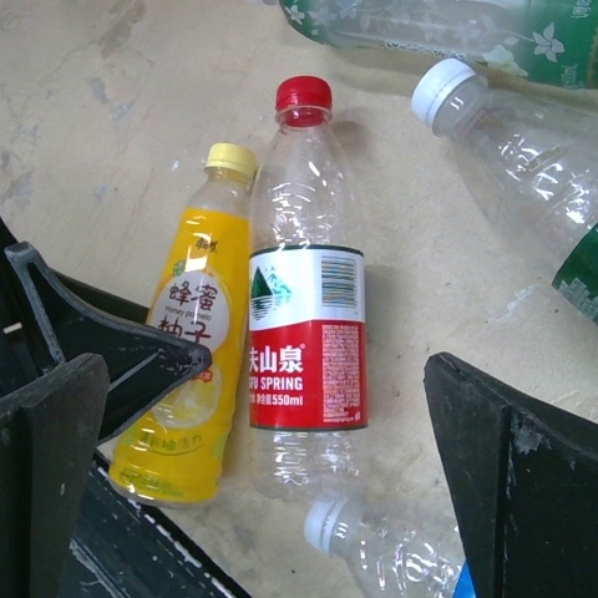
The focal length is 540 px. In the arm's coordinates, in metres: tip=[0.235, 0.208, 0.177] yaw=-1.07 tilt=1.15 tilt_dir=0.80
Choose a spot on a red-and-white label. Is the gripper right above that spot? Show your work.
Red-and-white label: pixel (305, 279)
Where the gripper would land: (441, 377)
Offset right in the picture ≈ -0.045 m
Offset up in the picture ≈ 0.047 m
Picture right, in the arm's axes = (cos(yaw), sin(yaw)) = (cos(-1.07), sin(-1.07)) = (0.480, -0.877)
Picture up, in the arm's axes = (-sin(yaw), cos(yaw)) = (0.877, 0.480)
Move = offset right × picture right + offset up × picture up = -0.045 × (0.480, -0.877) + 0.047 × (0.877, 0.480) = (0.020, 0.062) m
New position = tip + move = (0.235, 0.208) + (0.020, 0.062) = (0.255, 0.270) m
Length of the move = √(0.020² + 0.062²) = 0.065 m
Lined up (within 0.02 m)? 0.065 ≥ 0.02, so no
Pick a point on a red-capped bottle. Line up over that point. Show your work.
Red-capped bottle: pixel (305, 223)
Where the gripper would land: (441, 377)
Offset right in the picture ≈ -0.045 m
Offset up in the picture ≈ 0.077 m
Picture right, in the arm's axes = (cos(yaw), sin(yaw)) = (cos(-1.07), sin(-1.07)) = (0.480, -0.877)
Picture up, in the arm's axes = (-sin(yaw), cos(yaw)) = (0.877, 0.480)
Move = offset right × picture right + offset up × picture up = -0.045 × (0.480, -0.877) + 0.077 × (0.877, 0.480) = (0.046, 0.076) m
New position = tip + move = (0.235, 0.208) + (0.046, 0.076) = (0.281, 0.284) m
Length of the move = √(0.046² + 0.076²) = 0.089 m
Lined up before moving (within 0.02 m)? 0.089 ≥ 0.02, so no
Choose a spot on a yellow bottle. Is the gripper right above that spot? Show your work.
Yellow bottle: pixel (166, 466)
Where the gripper would land: (441, 377)
Offset right in the picture ≈ -0.133 m
Offset up in the picture ≈ -0.047 m
Picture right, in the arm's axes = (cos(yaw), sin(yaw)) = (cos(-1.07), sin(-1.07)) = (0.480, -0.877)
Picture up, in the arm's axes = (-sin(yaw), cos(yaw)) = (0.877, 0.480)
Move = offset right × picture right + offset up × picture up = -0.133 × (0.480, -0.877) + (-0.047) × (0.877, 0.480) = (-0.105, 0.094) m
New position = tip + move = (0.235, 0.208) + (-0.105, 0.094) = (0.130, 0.302) m
Length of the move = √((-0.105)² + 0.094²) = 0.141 m
Lined up (within 0.02 m)? 0.141 ≥ 0.02, so no
